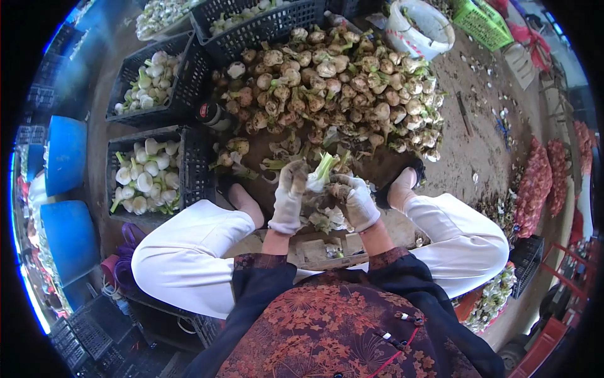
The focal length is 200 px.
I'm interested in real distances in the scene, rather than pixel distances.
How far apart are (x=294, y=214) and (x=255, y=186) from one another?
35.3 cm

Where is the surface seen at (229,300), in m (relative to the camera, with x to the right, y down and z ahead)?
(-0.167, 0.222, 0.335)

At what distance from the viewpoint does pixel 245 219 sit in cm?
52.9

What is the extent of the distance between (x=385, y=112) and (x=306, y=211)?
1.353ft

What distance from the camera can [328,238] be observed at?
680mm

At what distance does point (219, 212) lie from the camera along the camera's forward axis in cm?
49.9

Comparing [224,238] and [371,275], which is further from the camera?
[224,238]

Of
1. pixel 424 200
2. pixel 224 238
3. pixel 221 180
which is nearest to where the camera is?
pixel 224 238

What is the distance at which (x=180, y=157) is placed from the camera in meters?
0.43

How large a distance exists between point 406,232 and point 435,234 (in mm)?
301

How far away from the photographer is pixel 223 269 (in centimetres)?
34.5

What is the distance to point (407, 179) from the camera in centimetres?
59.4

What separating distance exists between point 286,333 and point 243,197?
18.54 inches

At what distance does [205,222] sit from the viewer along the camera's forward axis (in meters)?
0.42

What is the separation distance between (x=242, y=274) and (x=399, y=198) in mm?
485

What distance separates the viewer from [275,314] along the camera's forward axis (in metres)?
0.24

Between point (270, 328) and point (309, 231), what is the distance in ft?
1.54

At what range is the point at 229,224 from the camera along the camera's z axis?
1.545 feet

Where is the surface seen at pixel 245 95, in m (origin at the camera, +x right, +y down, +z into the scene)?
(-0.202, -0.304, 0.530)

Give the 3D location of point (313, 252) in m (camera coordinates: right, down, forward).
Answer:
(0.011, 0.222, 0.706)

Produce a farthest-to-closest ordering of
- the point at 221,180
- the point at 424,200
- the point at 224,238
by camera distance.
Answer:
the point at 221,180
the point at 424,200
the point at 224,238

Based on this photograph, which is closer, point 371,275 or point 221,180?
point 371,275
